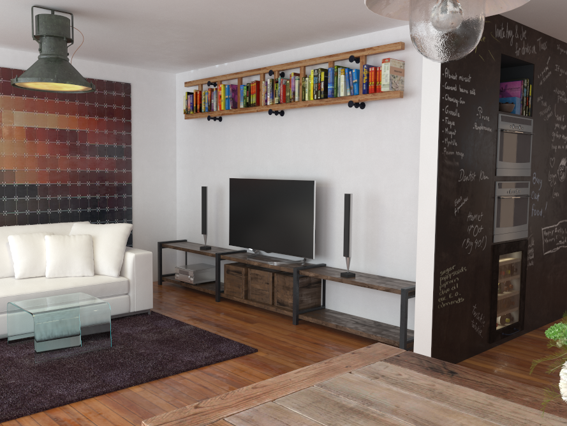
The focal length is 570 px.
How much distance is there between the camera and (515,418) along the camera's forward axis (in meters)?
1.43

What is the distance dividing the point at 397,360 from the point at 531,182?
3344mm

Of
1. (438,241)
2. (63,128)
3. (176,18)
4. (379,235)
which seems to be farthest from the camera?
(63,128)

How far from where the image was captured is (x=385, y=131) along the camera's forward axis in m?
4.64

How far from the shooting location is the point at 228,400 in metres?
1.53

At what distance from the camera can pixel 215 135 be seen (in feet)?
20.8

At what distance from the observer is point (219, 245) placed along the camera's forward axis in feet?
20.9

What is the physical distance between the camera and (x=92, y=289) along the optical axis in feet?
15.8

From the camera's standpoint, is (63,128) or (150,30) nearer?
(150,30)

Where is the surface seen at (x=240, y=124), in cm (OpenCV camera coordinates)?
(-46, -94, 602)

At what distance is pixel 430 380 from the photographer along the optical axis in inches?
66.2

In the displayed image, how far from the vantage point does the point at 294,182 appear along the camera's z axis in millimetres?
5171

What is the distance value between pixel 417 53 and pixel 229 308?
292cm

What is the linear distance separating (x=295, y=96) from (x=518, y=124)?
6.32ft

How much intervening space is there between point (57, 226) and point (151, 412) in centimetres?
274

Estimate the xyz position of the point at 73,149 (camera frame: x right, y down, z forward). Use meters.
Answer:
(-2.25, -0.67, 6.08)

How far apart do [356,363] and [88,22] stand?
3.80 metres

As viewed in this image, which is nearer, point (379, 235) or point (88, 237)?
point (379, 235)

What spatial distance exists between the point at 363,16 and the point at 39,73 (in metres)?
2.36

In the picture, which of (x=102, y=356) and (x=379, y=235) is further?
(x=379, y=235)

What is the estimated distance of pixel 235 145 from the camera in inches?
240

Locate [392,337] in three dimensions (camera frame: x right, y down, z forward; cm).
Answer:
(84, 95, 431)

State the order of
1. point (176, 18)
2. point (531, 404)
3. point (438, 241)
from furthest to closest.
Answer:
point (176, 18), point (438, 241), point (531, 404)
